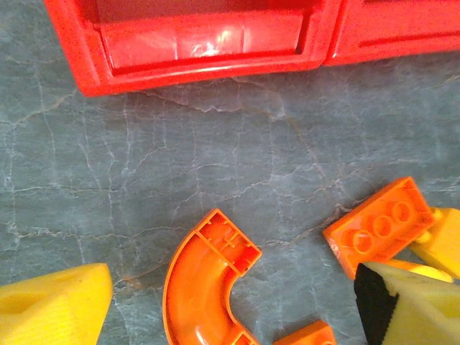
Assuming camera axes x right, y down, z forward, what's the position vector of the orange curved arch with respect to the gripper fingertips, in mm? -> [-6, 5, 43]
